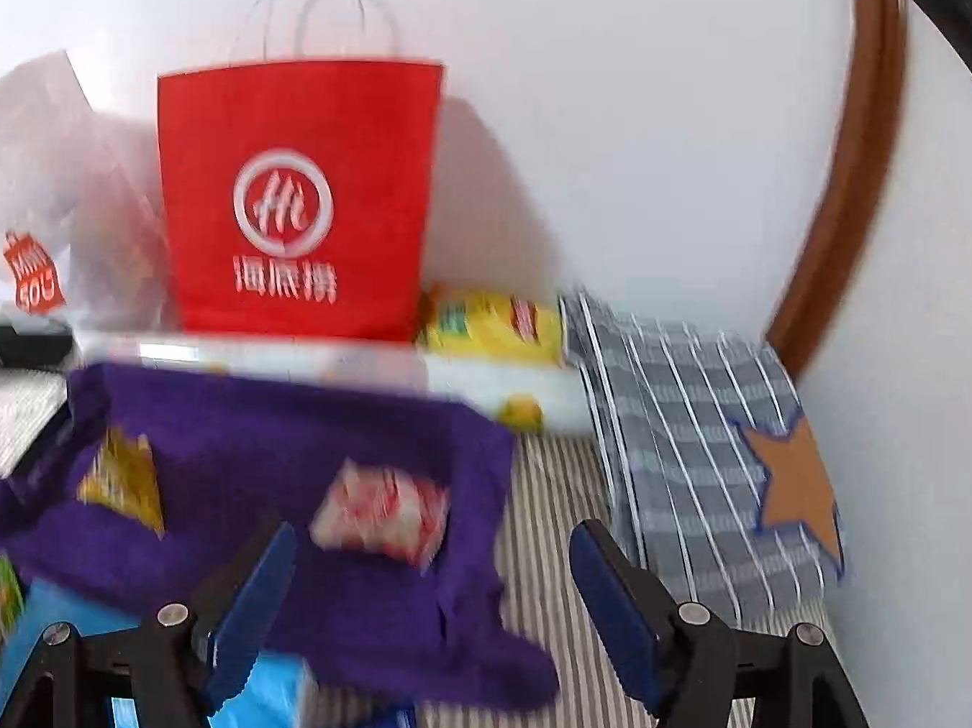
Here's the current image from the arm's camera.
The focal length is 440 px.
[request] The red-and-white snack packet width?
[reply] 0.077 m
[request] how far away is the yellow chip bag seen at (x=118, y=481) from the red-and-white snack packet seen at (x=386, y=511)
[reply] 0.172 m
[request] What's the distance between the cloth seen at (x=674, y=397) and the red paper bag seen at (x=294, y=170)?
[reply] 0.364 m
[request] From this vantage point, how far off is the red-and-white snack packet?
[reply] 0.261 m
